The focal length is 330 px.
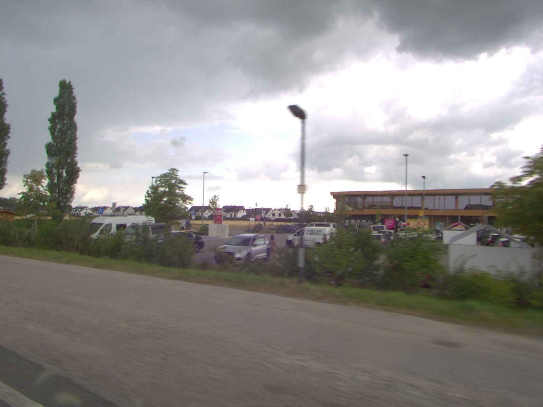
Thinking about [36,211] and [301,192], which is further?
[36,211]

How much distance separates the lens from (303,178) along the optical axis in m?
8.00

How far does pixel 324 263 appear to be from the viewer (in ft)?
33.6

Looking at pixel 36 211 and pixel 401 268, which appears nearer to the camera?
pixel 401 268

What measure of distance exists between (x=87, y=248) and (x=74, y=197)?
85.0ft

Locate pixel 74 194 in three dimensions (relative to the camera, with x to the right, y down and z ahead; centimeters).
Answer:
(-2400, -108, 3974)

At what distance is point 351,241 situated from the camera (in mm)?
10790

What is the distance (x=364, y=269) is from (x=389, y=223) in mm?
55748

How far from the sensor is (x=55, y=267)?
1048 cm

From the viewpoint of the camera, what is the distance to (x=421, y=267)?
9160 millimetres

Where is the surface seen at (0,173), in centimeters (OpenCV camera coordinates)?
(-2750, -292, 3287)

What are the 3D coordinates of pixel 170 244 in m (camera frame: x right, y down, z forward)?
(-4.39, 1.72, 14.36)

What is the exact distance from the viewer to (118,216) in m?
25.0

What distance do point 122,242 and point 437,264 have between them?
49.0ft

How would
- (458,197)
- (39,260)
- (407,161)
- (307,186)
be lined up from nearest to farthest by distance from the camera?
(307,186), (39,260), (407,161), (458,197)

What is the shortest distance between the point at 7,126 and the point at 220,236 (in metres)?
25.0

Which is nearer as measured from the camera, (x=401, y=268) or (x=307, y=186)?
(x=307, y=186)

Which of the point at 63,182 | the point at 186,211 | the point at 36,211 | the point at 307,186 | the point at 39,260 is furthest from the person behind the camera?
the point at 63,182

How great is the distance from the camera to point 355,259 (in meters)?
10.4

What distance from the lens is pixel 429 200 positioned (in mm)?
66827

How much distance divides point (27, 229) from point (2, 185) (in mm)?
17367

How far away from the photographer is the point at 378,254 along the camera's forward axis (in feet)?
35.7

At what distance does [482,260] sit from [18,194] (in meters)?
26.6
